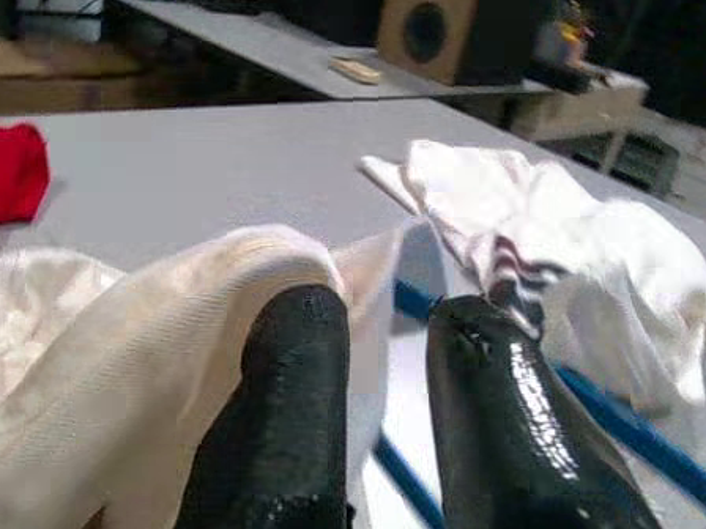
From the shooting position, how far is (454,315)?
85 millimetres

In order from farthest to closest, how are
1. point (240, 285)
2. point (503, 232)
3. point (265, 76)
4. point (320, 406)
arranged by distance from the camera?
point (265, 76), point (503, 232), point (240, 285), point (320, 406)

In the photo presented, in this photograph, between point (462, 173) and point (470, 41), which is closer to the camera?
point (462, 173)

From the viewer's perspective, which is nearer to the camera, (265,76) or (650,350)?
(650,350)

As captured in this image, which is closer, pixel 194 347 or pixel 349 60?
pixel 194 347

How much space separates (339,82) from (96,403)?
972 mm

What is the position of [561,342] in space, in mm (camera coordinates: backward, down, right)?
(-423, 51, 137)

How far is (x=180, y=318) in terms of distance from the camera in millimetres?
109

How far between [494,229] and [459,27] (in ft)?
2.158

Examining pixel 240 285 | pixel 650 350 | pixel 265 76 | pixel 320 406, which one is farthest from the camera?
pixel 265 76

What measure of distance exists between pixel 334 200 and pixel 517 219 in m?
0.188

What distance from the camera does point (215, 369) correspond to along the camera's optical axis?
0.359 feet

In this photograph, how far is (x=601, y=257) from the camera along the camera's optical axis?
2.064ft

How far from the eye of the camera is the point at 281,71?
1.015 metres

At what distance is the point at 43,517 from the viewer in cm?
11.9

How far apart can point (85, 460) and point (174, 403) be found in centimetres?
2.2

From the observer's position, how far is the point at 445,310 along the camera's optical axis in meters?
0.089

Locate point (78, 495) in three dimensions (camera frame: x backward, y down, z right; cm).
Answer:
(-11.9, 4.4, -5.2)

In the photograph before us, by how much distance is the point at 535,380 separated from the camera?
71 millimetres

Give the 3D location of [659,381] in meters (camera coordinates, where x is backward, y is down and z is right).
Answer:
(-0.408, 0.074, 0.194)

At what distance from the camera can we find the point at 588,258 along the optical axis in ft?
2.037

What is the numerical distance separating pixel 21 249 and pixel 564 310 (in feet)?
1.213
